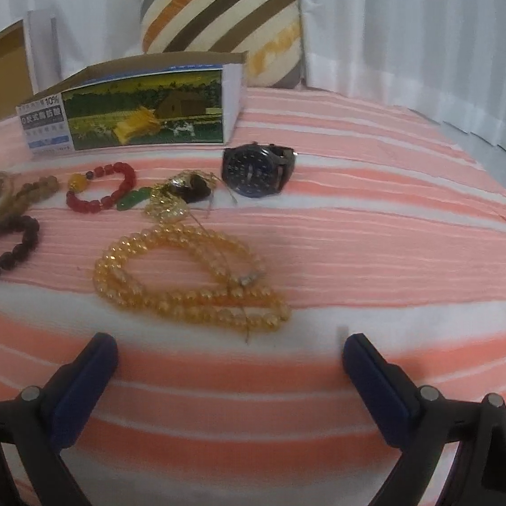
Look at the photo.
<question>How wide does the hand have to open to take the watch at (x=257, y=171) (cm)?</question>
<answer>approximately 5.0 cm</answer>
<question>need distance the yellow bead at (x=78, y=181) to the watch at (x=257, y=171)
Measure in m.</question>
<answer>approximately 0.152 m</answer>
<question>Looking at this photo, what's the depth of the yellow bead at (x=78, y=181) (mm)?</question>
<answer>approximately 207 mm</answer>
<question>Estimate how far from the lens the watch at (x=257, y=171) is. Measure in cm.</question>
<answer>approximately 18.5 cm</answer>
